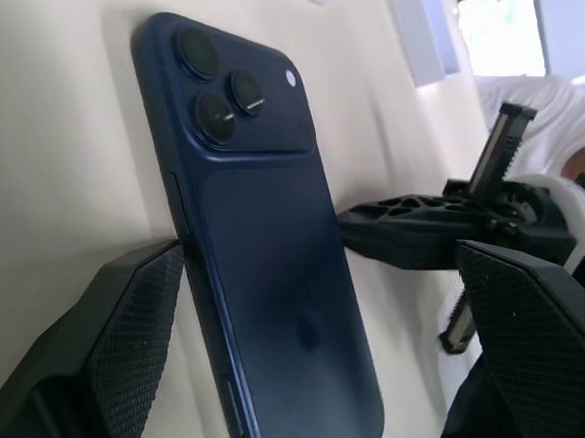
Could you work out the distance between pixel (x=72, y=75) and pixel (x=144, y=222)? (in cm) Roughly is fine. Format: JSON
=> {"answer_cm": 4}
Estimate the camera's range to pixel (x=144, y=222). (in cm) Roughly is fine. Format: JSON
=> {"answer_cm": 10}
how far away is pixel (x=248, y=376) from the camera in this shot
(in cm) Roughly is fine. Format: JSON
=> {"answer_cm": 10}
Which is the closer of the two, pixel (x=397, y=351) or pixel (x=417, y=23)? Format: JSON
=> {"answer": "pixel (x=397, y=351)"}
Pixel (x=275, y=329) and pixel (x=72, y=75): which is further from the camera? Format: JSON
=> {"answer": "pixel (x=275, y=329)"}
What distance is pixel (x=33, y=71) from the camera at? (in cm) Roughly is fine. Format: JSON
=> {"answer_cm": 8}
